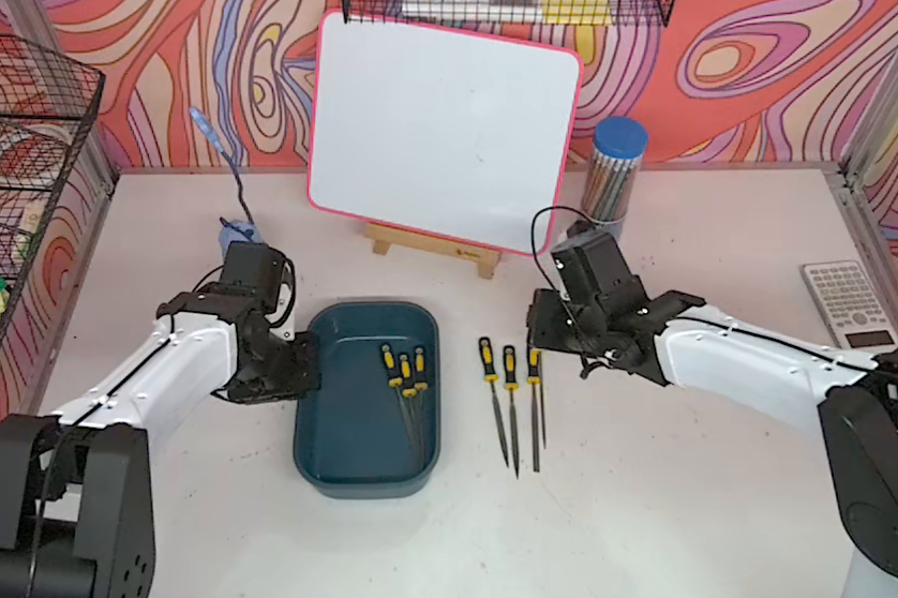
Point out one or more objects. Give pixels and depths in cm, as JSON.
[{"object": "file tool one", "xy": [492, 376], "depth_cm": 99.0}, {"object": "file tool two", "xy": [510, 361], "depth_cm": 99.8}, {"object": "file tool five", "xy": [418, 354], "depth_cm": 100.1}, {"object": "teal plastic storage box", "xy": [356, 435], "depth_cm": 92.2}, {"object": "file tool six", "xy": [395, 380], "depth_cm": 98.2}, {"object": "file tool seven", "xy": [405, 367], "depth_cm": 98.6}]
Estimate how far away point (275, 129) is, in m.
1.208
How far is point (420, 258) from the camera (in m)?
1.071
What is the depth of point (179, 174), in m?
1.249
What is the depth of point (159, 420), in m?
0.539
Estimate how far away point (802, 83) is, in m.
1.154
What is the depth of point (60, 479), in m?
0.502
